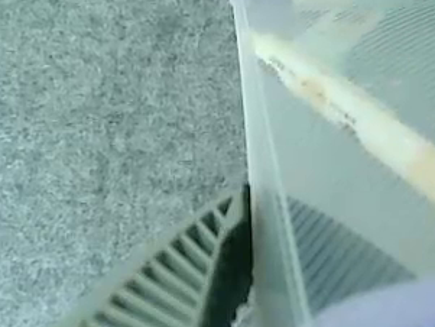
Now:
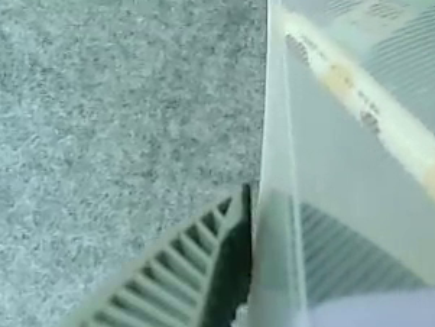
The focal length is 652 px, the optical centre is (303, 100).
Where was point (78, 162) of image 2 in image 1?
[29, 186]
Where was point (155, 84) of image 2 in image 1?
[96, 101]
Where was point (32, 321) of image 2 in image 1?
out of view
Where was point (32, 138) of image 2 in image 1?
out of view
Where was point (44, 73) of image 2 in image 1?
out of view
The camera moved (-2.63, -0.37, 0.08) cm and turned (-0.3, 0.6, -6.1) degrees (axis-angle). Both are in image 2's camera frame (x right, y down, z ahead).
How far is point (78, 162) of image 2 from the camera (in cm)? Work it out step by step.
In image 1: (29, 186)
Lens distortion: small
With the camera's turn undone = (29, 186) rotated by (0.3, -0.6, 6.1) degrees = (14, 153)
Shift in x = 14 - 78 = -64 px
Pixels from centre = 14 - 303 = -289 px
Depth = (focal length * move right - pixels from centre * move ahead) / shift = (652 * (-2.63) - (-289) * 0.08) / (-64) = (-1714.76 - (-23.12)) / (-64) = -1691.64 / (-64) = 26.4 cm
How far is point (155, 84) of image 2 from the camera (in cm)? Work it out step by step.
In image 1: (96, 101)
Lens distortion: small
With the camera's turn undone = (96, 101) rotated by (0.3, -0.6, 6.1) degrees = (90, 75)
Shift in x = 90 - 155 = -65 px
Pixels from centre = 90 - 303 = -213 px
Depth = (focal length * move right - pixels from centre * move ahead) / shift = (652 * (-2.63) - (-213) * 0.08) / (-65) = (-1714.76 - (-17.04)) / (-65) = -1697.72 / (-65) = 26.1 cm
